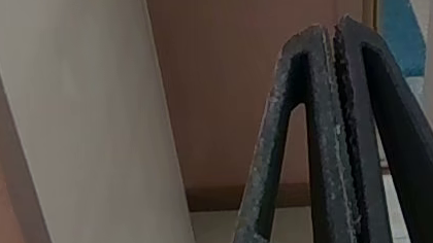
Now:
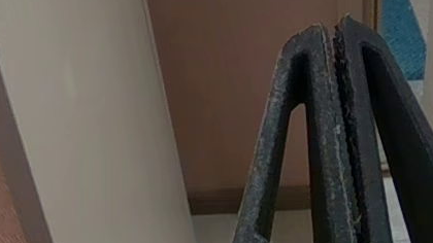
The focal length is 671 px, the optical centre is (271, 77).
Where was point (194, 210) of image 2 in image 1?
[192, 208]
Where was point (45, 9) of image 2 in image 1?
[43, 7]
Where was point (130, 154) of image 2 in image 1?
[128, 152]
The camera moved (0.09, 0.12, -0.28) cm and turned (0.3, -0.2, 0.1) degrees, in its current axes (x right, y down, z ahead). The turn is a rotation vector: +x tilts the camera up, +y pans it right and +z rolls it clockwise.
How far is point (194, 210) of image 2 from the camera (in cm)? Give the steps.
Match in image 1: (192, 208)
Lens distortion: small
Corrected for the turn = (192, 208) rotated by (-0.3, 0.2, -0.1) degrees = (195, 212)
Parallax in y = 212 − 210 = 2 px, too small to triangulate
Estimated depth ≈ 111.3 cm
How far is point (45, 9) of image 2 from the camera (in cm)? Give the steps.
Match in image 1: (43, 7)
Lens distortion: small
Corrected for the turn = (43, 7) rotated by (-0.3, 0.2, -0.1) degrees = (46, 11)
Parallax in y = 11 − 9 = 2 px, too small to triangulate
Estimated depth ≈ 50.4 cm
